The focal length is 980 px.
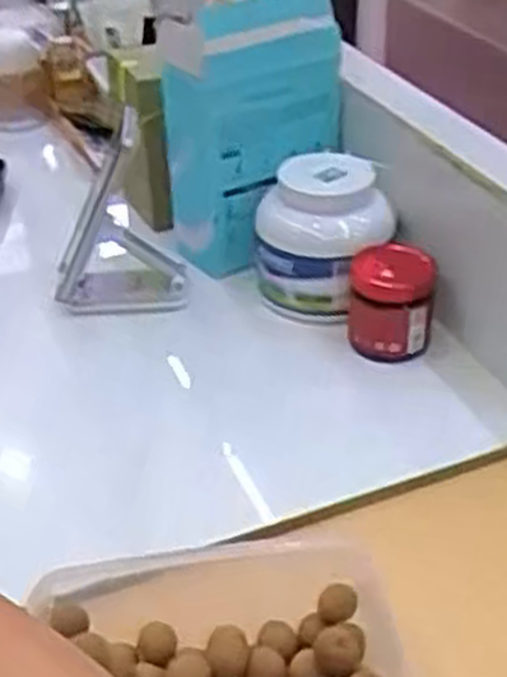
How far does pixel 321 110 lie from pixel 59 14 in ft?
1.630

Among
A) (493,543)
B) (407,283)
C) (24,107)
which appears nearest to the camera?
(493,543)

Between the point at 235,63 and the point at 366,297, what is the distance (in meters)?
0.225

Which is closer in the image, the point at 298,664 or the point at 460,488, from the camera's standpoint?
the point at 298,664

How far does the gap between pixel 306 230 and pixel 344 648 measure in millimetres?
400

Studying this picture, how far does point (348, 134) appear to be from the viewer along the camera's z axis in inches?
33.67

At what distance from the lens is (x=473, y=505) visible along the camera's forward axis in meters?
0.693

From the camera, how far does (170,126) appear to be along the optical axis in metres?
0.870

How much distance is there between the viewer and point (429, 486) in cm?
70.6

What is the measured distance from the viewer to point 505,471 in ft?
2.315

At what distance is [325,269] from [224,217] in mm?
120

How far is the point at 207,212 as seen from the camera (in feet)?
2.943

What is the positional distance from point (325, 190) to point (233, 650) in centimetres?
42.0

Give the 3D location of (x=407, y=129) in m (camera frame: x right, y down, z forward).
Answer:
(0.127, -0.172, 0.812)

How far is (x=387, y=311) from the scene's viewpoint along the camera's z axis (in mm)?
789

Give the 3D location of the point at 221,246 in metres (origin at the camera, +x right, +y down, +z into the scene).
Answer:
(-0.029, -0.084, 0.911)

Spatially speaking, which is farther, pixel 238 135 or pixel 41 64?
pixel 41 64

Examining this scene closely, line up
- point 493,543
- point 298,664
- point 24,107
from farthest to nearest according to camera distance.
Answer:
1. point 24,107
2. point 493,543
3. point 298,664

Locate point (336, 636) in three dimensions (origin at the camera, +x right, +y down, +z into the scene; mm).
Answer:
(45, 160, 520)

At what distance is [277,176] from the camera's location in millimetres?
856

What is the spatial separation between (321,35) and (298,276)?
0.663ft

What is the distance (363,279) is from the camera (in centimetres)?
79.0

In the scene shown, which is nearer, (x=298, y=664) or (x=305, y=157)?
(x=298, y=664)
